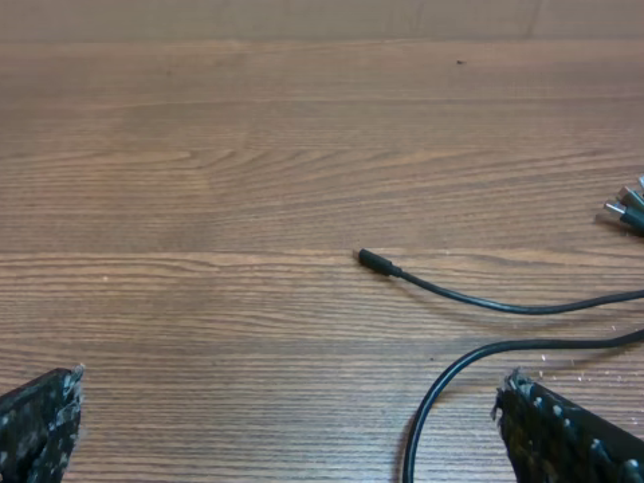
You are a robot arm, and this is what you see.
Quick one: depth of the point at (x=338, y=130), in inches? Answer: 16.3 in.
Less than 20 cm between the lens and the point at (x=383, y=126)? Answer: No.
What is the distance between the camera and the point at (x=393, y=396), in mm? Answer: 235 mm.
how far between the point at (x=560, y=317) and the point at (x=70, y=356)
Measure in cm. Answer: 29.4 cm.
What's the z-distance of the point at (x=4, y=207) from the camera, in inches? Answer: 12.9 in.
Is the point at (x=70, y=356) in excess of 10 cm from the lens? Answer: Yes.
